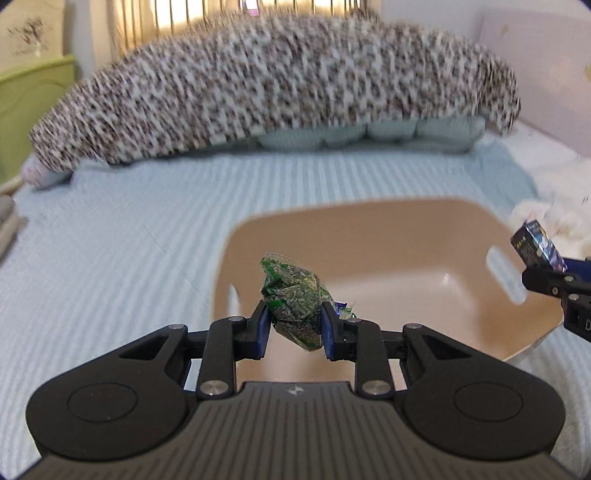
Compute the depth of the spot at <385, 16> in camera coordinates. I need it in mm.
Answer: 915 millimeters
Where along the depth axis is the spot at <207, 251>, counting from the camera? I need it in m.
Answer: 0.397 meters
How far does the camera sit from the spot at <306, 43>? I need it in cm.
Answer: 53.0 centimeters
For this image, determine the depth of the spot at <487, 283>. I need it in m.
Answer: 0.275 meters
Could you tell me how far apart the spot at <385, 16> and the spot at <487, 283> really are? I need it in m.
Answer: 1.288 meters
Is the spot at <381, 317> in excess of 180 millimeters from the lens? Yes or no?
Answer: Yes
